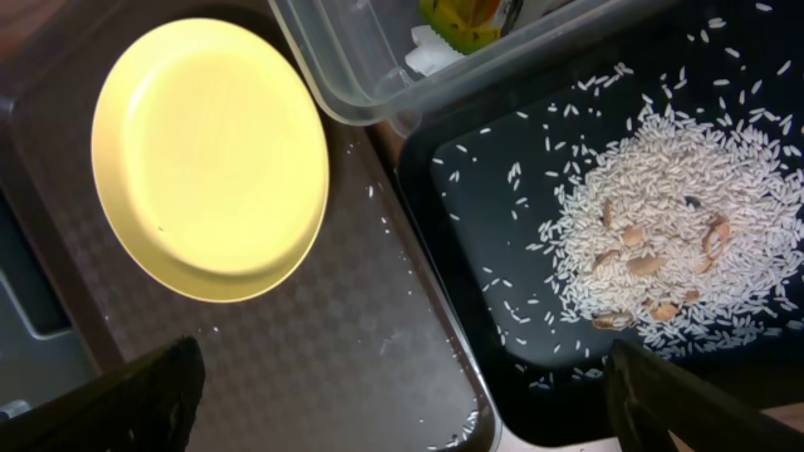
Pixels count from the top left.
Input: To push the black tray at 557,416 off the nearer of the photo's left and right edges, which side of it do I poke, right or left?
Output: left
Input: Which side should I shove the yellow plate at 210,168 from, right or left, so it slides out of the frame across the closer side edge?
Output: right
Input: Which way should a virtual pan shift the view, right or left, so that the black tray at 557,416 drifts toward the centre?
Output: right
